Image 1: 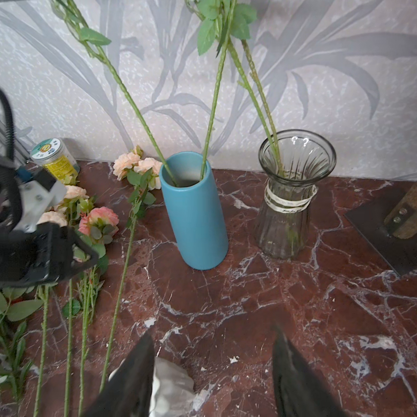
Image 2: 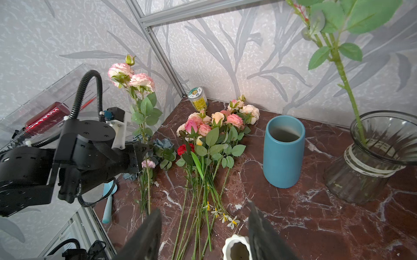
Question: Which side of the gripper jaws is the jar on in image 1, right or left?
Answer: Right.

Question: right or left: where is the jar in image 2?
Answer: Right.

